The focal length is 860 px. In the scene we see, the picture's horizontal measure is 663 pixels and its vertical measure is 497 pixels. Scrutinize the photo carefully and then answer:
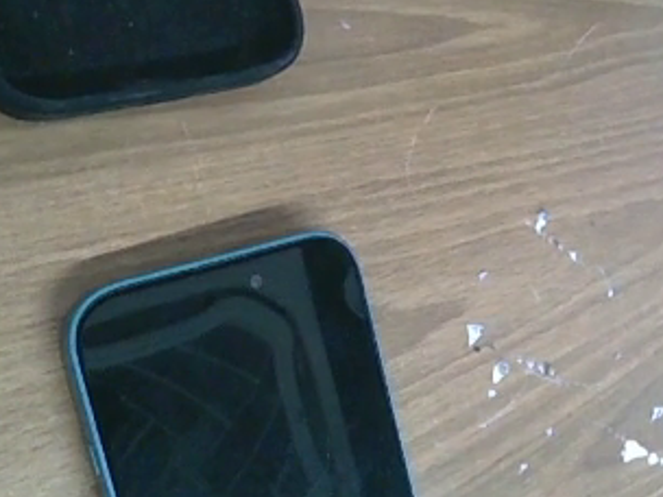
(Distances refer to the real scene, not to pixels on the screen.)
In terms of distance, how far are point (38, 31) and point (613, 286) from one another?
0.194 meters

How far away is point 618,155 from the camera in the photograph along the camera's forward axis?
28.8cm

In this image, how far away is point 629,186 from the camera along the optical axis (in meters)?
0.291

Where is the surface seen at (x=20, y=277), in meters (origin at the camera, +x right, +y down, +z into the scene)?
(-0.061, 0.006, 0.174)

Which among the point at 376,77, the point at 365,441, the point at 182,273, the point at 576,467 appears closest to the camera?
the point at 182,273

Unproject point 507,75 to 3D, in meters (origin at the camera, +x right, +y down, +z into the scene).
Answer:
(0.054, -0.053, 0.259)

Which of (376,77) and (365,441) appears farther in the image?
(376,77)

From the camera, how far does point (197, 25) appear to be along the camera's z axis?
0.195 metres

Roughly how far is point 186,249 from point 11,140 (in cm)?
4.3

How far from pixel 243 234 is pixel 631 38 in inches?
6.88

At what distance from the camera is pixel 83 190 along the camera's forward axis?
18.2cm

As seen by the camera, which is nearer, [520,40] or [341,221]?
[341,221]

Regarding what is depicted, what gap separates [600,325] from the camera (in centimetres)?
27.5

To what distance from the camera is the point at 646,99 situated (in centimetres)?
30.1

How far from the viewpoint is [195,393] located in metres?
0.183

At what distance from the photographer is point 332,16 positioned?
0.732 ft

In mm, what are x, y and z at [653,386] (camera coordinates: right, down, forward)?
(112, 48, 289)

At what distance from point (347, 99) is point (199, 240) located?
0.188ft

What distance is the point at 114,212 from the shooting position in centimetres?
18.6

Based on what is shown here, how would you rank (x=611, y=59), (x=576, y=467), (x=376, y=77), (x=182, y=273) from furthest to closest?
1. (x=611, y=59)
2. (x=576, y=467)
3. (x=376, y=77)
4. (x=182, y=273)

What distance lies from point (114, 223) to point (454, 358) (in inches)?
4.03

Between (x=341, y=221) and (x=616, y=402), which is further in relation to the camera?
(x=616, y=402)

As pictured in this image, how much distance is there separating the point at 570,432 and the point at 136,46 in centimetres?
17.1
